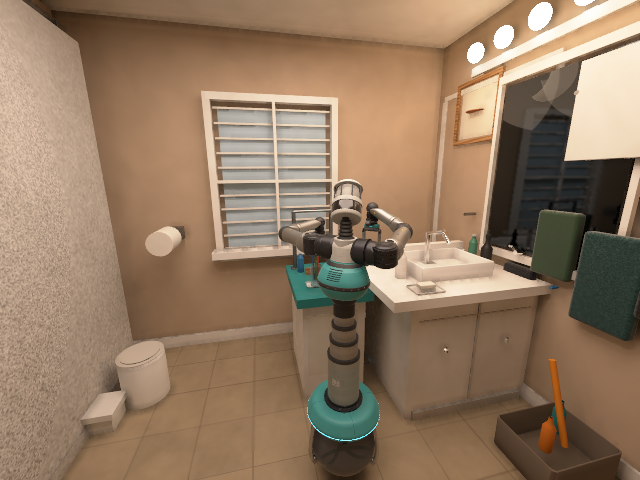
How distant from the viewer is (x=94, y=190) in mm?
1848

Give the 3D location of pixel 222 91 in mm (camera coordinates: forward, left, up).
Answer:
(2145, 759, 1157)

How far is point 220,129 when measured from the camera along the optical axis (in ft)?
7.143

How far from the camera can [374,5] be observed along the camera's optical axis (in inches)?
71.55

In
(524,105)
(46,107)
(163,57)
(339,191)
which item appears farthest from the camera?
(163,57)

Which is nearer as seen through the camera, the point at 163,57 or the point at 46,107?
the point at 46,107

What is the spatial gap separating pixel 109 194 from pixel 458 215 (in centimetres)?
284.8

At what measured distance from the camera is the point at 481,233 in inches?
82.51

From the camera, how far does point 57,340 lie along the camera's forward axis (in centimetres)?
144.2

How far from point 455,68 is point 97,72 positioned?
275.9cm

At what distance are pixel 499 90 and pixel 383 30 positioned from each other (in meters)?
0.982

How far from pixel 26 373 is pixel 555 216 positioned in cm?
275.5

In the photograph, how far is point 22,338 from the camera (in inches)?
48.68

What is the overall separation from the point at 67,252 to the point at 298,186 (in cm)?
159.6

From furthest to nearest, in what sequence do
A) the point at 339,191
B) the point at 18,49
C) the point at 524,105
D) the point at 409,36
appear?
the point at 409,36 → the point at 524,105 → the point at 18,49 → the point at 339,191

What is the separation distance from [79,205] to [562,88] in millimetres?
2870

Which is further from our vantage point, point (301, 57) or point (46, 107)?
point (301, 57)

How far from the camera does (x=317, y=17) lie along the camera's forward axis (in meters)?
1.947

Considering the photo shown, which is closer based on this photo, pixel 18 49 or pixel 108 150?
pixel 18 49

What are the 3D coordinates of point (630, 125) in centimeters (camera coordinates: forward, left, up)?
(119.1, -134.3, 49.5)

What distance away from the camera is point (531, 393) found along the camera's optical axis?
1808 mm

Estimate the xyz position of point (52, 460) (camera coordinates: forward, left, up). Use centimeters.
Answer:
(136.3, 132.4, -109.1)

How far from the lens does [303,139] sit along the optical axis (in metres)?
2.308
